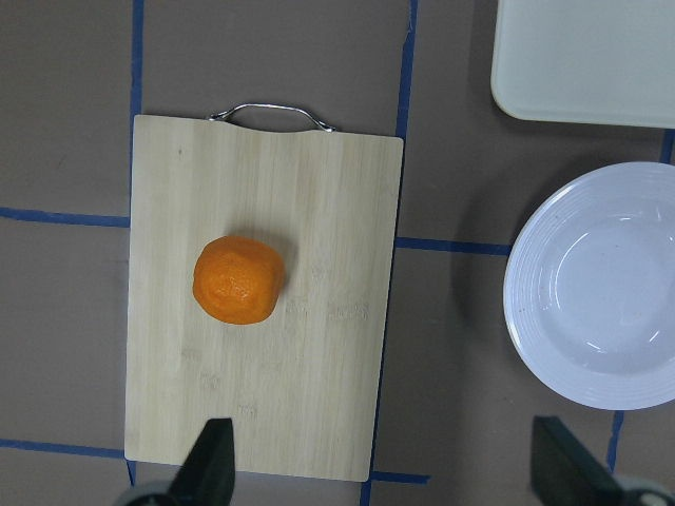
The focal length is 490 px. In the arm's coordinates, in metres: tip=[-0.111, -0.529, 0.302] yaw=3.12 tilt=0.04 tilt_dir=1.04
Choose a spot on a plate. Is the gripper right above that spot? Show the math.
Plate: at (589, 281)
Spot straight below the gripper: (360, 270)
Gap right in the picture: about 0.212 m
Gap up in the picture: about -0.011 m
Picture right, in the arm's axes = (cos(yaw), sin(yaw)) = (cos(3.12), sin(3.12)) = (-1.000, 0.022)
Picture up, in the arm's axes = (-sin(yaw), cos(yaw)) = (-0.022, -1.000)
Move = gap right * picture right + gap up * picture up = 0.212 * (-1.000, 0.022) + (-0.011) * (-0.022, -1.000) = (-0.212, 0.016) m
New position = tip + move = (-0.111, -0.529) + (-0.212, 0.016) = (-0.323, -0.513) m
Distance to move = sqrt((-0.212)^2 + 0.016^2) = 0.213 m
Lined up (within 0.02 m)? 0.213 >= 0.02, so no
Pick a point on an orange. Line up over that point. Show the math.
Orange: at (239, 273)
Spot straight below the gripper: (360, 270)
Gap right in the picture: about -0.097 m
Gap up in the picture: about 0.010 m
Picture right, in the arm's axes = (cos(yaw), sin(yaw)) = (cos(3.12), sin(3.12)) = (-1.000, 0.022)
Picture up, in the arm's axes = (-sin(yaw), cos(yaw)) = (-0.022, -1.000)
Move = gap right * picture right + gap up * picture up = -0.097 * (-1.000, 0.022) + 0.010 * (-0.022, -1.000) = (0.097, -0.012) m
New position = tip + move = (-0.111, -0.529) + (0.097, -0.012) = (-0.014, -0.541) m
Distance to move = sqrt(0.097^2 + (-0.012)^2) = 0.098 m
Already lined up (within 0.02 m)? 0.098 >= 0.02, so no
